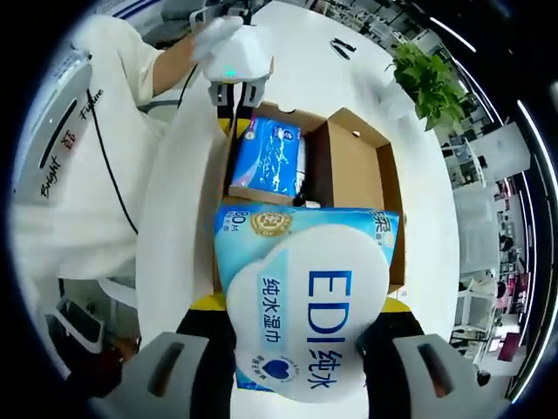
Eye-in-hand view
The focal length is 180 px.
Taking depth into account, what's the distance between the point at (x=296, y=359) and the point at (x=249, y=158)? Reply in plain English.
About 0.250 m.
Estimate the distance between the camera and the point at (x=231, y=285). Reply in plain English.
Around 0.073 m.
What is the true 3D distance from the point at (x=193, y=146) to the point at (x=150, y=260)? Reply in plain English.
roughly 0.212 m
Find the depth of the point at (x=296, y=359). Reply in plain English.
About 0.068 m.
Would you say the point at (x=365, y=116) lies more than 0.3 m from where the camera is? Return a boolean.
true
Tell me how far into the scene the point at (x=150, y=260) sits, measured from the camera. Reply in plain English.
Its depth is about 0.218 m.
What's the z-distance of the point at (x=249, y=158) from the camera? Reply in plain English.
Roughly 0.256 m.
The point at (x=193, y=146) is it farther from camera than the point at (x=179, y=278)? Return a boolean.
true
